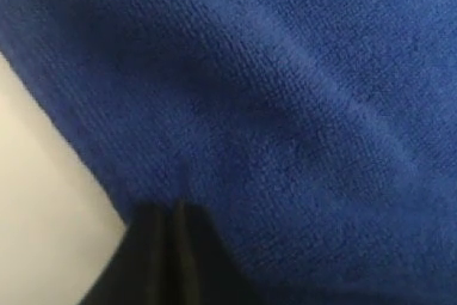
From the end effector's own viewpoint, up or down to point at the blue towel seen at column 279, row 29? Up
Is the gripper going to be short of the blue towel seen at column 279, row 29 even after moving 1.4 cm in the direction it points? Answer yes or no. Yes
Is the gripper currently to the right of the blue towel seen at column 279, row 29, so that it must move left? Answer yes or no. No
